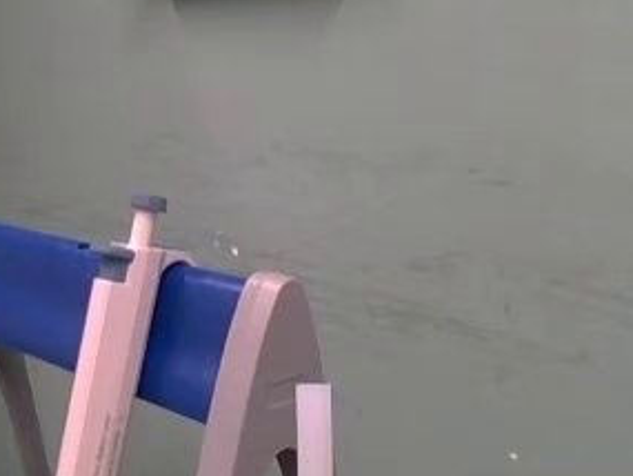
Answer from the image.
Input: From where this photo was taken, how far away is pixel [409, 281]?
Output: That's 78.9 centimetres.
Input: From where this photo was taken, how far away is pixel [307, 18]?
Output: That's 82.5 centimetres.
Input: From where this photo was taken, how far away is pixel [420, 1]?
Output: That's 75.6 centimetres.
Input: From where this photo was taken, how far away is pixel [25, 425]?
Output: That's 62.9 centimetres.
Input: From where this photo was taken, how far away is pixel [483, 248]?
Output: That's 74.6 centimetres.
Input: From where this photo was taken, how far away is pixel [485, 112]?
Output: That's 73.3 centimetres.
